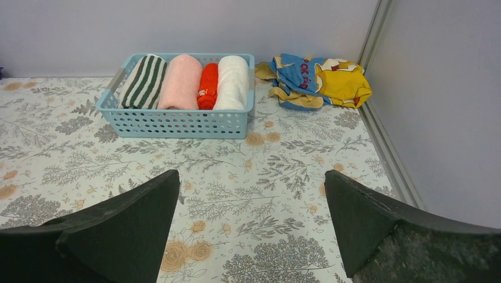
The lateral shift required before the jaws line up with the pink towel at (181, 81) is 5.8in to the left.
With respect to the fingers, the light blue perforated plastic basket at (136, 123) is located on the left.
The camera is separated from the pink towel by 20.8in.
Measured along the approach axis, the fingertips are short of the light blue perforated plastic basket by 10.4in.
